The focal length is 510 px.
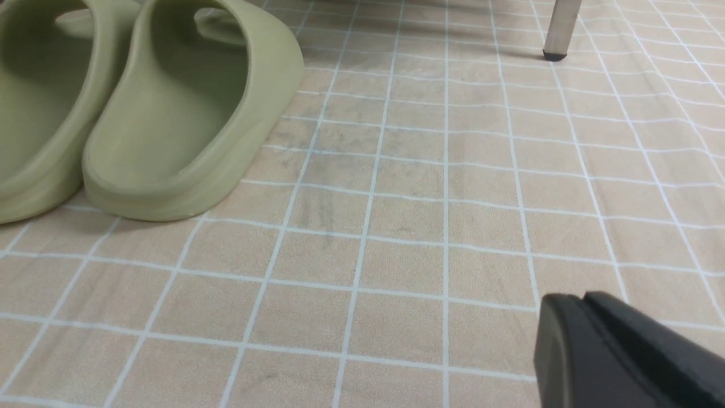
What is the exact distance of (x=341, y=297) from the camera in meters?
0.28

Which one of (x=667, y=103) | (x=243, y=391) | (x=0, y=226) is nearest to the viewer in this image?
(x=243, y=391)

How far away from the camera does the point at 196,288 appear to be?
281 millimetres

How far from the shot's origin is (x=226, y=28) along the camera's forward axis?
1.337 ft

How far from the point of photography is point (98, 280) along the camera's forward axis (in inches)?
11.21

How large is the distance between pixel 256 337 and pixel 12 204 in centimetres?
17.5

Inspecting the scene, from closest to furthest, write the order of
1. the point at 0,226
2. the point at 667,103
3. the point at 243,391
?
the point at 243,391 → the point at 0,226 → the point at 667,103

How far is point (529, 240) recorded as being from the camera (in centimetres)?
31.3

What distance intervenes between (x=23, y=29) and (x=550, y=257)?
0.41 m

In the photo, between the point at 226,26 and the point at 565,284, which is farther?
the point at 226,26

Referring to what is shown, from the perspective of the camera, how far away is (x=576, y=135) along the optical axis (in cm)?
39.9

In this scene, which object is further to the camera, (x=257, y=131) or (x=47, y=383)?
(x=257, y=131)

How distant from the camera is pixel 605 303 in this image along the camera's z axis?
11.0cm

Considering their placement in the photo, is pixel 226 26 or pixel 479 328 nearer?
pixel 479 328

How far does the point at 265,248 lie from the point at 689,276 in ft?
0.80

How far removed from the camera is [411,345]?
0.26m

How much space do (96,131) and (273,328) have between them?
176mm

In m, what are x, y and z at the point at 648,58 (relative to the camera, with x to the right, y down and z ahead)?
(0.277, -0.145, 0.501)

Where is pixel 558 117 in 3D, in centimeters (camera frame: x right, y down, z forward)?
(15.8, -7.3, 41.8)

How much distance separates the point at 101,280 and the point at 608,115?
389 mm

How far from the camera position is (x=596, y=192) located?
0.35 meters

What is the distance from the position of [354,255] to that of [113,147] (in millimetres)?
171

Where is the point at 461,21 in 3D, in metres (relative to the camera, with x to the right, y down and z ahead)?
(0.107, -0.202, 0.557)
